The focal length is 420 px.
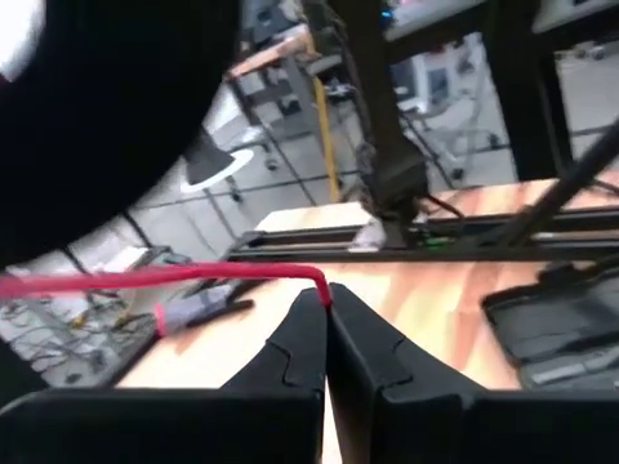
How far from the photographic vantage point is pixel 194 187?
2046 mm

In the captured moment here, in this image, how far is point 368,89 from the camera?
18.00 inches

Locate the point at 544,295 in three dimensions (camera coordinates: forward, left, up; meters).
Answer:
(0.430, -0.236, -0.064)

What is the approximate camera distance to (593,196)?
0.533 meters

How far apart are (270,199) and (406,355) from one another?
3.437m

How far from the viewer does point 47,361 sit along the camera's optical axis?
253.7cm

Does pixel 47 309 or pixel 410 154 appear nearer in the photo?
pixel 410 154

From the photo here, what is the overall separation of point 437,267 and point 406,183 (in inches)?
4.61

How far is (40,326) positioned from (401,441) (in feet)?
10.242

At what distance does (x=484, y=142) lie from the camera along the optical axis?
259.0cm

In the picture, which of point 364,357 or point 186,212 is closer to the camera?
point 364,357

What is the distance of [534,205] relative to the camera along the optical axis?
457mm

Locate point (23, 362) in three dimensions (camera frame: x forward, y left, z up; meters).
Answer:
(2.276, 1.635, -0.750)

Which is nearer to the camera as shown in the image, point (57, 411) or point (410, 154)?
point (57, 411)

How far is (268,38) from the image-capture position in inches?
144.28

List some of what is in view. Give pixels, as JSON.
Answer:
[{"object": "cord", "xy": [130, 276]}]

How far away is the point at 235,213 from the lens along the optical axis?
354.5cm

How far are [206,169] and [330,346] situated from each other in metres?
2.052
